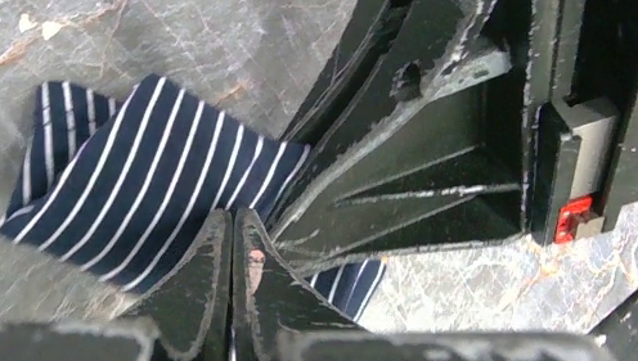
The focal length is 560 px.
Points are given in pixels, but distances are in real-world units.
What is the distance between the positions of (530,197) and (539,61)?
1.78 inches

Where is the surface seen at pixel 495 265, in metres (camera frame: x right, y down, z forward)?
(0.080, 0.039, 0.272)

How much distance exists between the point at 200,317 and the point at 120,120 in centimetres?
8.7

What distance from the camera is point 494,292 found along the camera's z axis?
0.27m

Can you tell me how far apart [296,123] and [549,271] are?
18.8cm

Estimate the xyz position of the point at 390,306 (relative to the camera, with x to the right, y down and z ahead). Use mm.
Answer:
(28, 51, 234)

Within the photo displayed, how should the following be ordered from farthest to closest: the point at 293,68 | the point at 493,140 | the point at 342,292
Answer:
the point at 293,68 → the point at 342,292 → the point at 493,140

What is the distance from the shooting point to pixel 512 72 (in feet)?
0.40

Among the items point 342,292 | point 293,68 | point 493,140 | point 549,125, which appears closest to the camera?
point 549,125

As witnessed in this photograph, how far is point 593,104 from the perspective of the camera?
0.12m

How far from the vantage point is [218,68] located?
0.646ft

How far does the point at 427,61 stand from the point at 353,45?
0.106ft

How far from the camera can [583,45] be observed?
0.12 metres

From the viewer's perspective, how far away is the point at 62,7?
0.546 ft

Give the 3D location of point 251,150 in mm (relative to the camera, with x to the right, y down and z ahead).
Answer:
(-20, -9, 159)

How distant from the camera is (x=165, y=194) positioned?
150mm

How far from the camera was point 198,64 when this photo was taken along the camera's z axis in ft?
0.63

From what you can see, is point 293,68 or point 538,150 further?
point 293,68

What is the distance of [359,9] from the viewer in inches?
5.72

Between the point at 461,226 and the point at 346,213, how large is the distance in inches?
1.30

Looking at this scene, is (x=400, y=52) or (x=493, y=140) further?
(x=493, y=140)

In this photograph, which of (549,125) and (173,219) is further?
(173,219)
